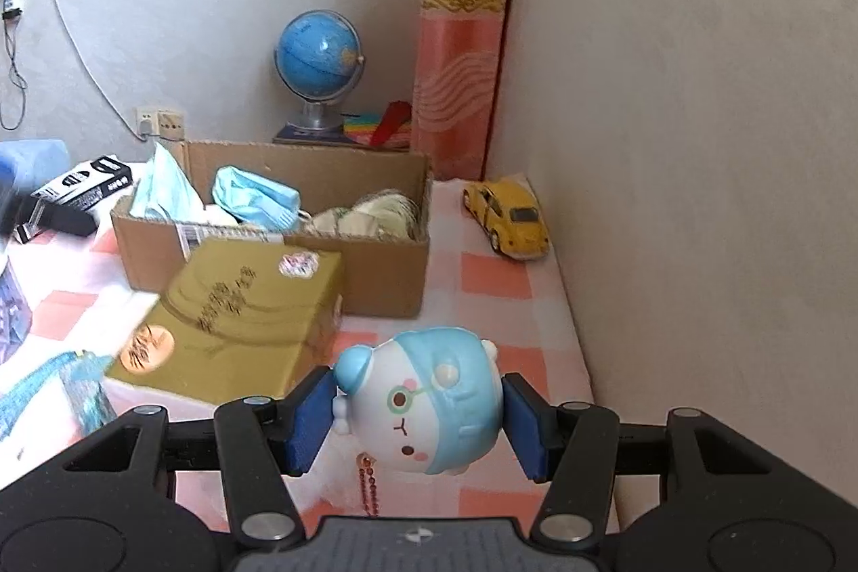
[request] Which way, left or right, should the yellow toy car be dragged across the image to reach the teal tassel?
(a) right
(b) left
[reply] b
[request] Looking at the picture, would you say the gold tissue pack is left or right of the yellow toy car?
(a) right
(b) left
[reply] b
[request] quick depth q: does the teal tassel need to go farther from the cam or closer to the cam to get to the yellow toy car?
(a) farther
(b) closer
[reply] a
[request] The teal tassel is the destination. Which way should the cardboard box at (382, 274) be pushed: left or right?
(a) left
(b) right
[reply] a
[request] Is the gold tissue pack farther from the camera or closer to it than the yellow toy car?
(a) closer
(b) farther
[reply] a
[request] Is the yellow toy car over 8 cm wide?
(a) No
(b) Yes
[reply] a
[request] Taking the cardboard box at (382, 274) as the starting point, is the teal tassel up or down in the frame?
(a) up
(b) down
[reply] b
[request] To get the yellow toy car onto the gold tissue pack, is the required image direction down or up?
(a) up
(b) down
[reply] b
